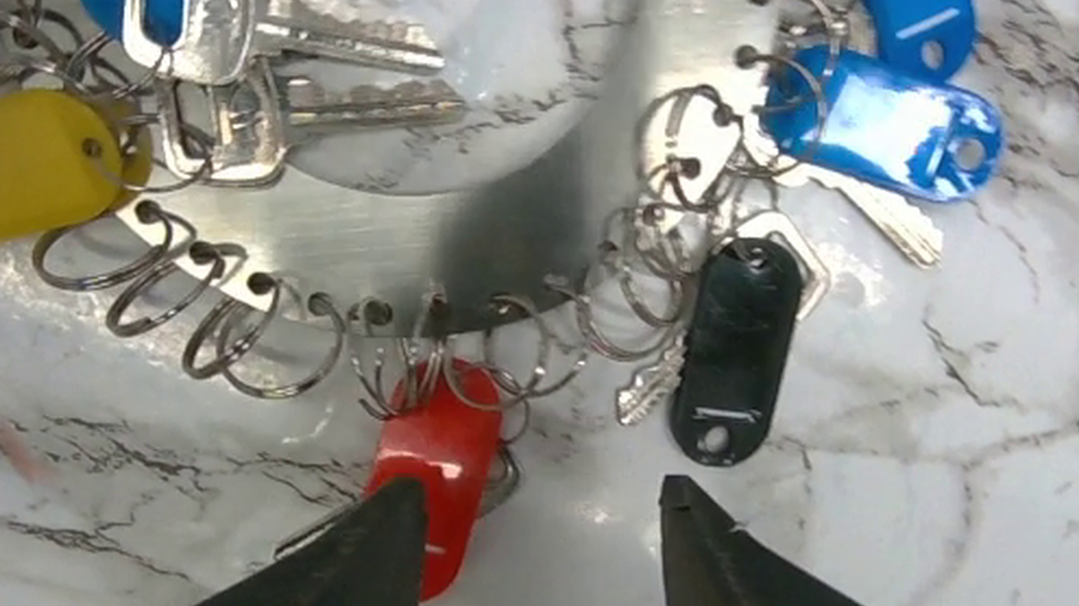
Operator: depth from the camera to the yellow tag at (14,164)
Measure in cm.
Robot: 13.9 cm
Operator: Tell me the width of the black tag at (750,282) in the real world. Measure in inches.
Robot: 0.9 in
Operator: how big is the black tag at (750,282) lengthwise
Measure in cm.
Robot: 4.8 cm
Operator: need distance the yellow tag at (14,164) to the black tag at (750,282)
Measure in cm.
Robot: 13.3 cm
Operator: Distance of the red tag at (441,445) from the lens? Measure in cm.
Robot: 16.5 cm
